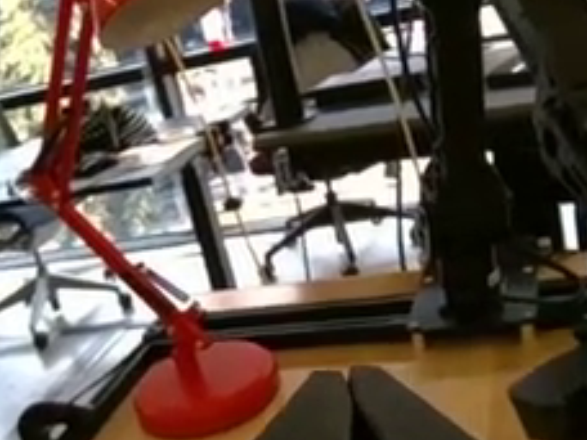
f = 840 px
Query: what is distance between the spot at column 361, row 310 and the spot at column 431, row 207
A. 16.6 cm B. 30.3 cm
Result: A
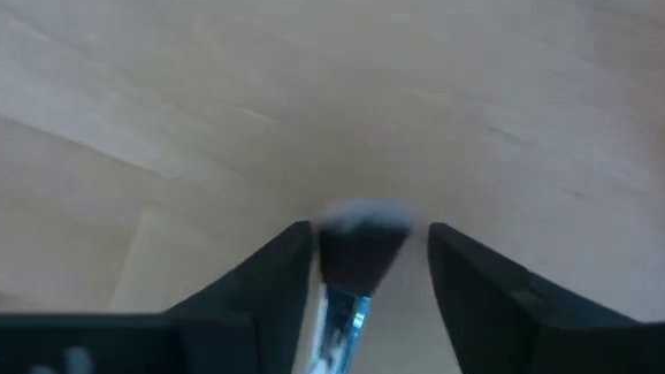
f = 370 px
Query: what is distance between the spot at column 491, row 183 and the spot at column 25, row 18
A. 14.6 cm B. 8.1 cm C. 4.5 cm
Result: A
